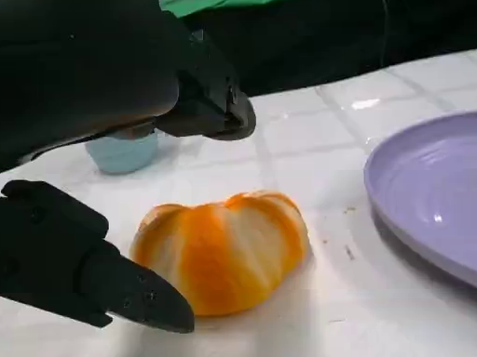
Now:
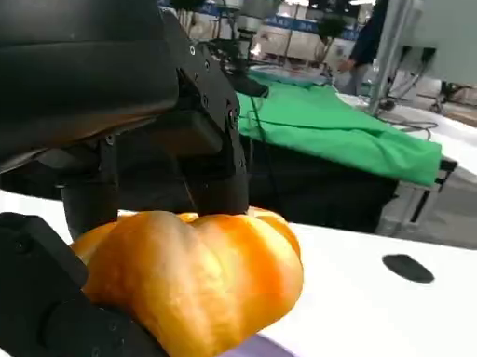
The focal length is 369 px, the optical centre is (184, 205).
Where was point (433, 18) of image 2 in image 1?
out of view
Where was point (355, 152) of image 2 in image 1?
out of view
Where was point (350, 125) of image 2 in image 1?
out of view
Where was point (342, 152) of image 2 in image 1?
out of view
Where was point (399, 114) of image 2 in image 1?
out of view
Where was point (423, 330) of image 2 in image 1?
out of view
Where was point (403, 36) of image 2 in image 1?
out of view
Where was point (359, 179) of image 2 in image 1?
out of view
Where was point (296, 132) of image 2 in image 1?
out of view
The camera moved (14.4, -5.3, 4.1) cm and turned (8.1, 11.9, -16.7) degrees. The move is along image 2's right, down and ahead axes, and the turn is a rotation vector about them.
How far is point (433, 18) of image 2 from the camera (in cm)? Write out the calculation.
In image 1: out of view, so can't triangulate
Depth ≈ 97.5 cm
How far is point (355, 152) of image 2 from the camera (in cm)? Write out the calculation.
In image 1: out of view, so can't triangulate
Depth ≈ 63.1 cm
